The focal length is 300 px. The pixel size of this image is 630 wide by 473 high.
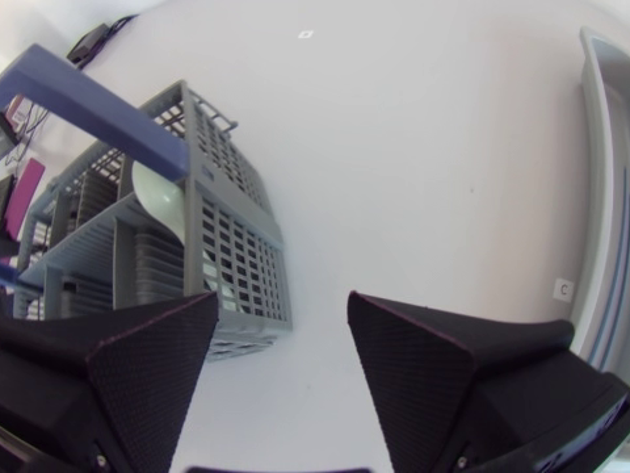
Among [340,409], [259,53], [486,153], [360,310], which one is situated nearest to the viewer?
[360,310]

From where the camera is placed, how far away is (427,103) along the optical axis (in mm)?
232

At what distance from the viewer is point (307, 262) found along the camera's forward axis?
0.221 metres

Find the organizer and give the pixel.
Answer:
[599, 197]

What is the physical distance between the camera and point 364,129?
24.2 centimetres

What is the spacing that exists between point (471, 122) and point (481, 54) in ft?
0.327

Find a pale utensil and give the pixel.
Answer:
(162, 195)

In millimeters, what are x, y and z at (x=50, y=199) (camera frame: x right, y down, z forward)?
(-267, -35, 213)

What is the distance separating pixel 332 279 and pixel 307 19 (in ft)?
1.112

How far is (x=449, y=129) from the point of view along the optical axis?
0.219m

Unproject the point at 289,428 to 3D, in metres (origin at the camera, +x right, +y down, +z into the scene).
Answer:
(-0.015, 0.141, 0.185)

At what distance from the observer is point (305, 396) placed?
19.0cm

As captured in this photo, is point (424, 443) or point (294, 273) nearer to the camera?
point (424, 443)

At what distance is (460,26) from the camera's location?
0.814 feet

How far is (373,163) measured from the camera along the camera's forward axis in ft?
0.756

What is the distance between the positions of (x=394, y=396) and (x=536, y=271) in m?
0.160

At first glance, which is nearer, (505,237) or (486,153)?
(505,237)

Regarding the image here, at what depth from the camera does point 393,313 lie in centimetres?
8.1

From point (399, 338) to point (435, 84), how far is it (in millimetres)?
246
